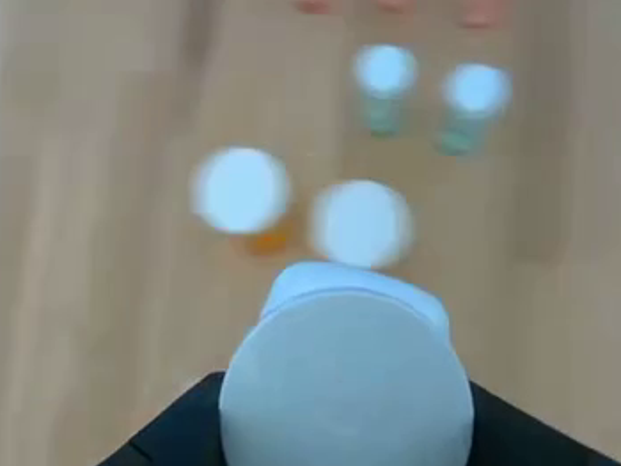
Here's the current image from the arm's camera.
Question: In the camera view, does sliding the white cap seen at (240, 183) toward the small white bottle seen at (385, 62) mean moving it left or right?
Answer: right

Question: When a scanner sweeps this picture from top to bottom, does it reach the small white bottle seen at (385, 62) earlier than the white cap seen at (240, 183)?
Answer: yes

Question: Reading the image line by line, starting at the top like a page of text, which of the small white bottle seen at (385, 62) or the white cap seen at (240, 183) comes later?
Answer: the white cap

Question: Which way should I push the small white bottle seen at (385, 62) to get it closer to the white cap seen at (240, 183): right or left, from the camera's view?
Answer: left

